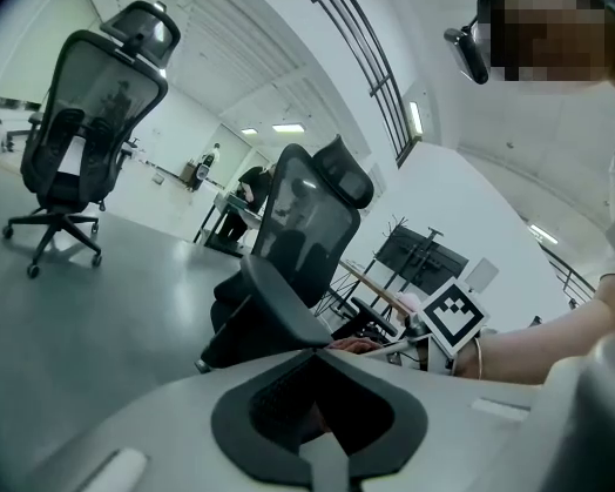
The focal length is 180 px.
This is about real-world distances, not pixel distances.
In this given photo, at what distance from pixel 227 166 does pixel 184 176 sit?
5.062 feet

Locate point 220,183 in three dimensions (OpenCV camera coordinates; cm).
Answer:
(-323.9, -235.2, 612.9)

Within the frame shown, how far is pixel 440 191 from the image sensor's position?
99.72 inches

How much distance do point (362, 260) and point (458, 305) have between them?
2.942 metres

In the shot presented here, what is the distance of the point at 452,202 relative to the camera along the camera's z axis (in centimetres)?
235.1

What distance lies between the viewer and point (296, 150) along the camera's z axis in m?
0.548

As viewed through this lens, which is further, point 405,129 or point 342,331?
point 405,129

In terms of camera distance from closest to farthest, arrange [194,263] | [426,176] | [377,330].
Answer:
[194,263], [377,330], [426,176]

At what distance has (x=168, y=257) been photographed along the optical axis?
1.236 metres

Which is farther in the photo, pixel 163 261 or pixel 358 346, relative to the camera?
pixel 163 261

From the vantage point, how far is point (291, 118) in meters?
3.296

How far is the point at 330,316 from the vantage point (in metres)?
2.162

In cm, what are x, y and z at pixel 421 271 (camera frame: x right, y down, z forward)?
(153.4, 32.5, 209.7)

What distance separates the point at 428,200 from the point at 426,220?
392mm

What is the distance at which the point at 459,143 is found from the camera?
4406 mm

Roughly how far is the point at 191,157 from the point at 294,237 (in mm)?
6575

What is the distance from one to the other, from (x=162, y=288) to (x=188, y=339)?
0.415m

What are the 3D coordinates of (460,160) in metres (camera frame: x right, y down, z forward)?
(2.749, -1.630, 2.462)

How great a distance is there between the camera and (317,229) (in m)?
0.697

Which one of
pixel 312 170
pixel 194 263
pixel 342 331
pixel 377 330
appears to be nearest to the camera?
pixel 312 170

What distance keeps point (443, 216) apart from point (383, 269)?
4.312 feet

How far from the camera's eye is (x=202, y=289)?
119.1 centimetres
